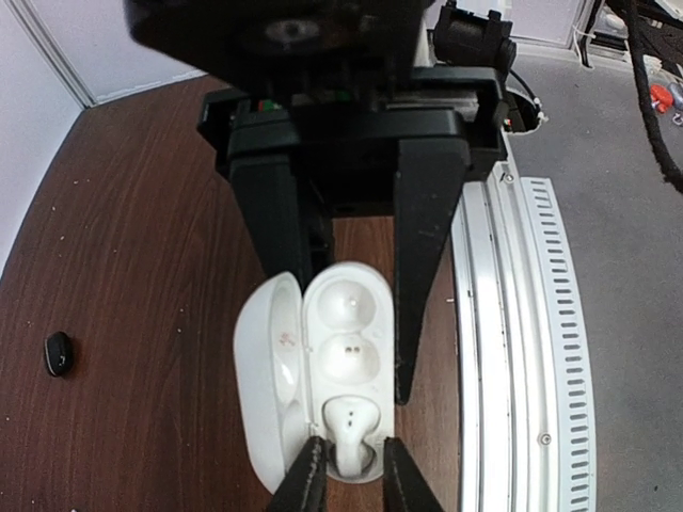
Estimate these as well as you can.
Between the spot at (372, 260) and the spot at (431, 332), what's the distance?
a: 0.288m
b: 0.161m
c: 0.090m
c
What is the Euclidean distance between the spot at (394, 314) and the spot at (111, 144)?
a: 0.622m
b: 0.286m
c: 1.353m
a
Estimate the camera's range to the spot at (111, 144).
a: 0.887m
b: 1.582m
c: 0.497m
c
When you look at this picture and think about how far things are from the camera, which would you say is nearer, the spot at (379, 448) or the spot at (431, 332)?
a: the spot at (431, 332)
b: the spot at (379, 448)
b
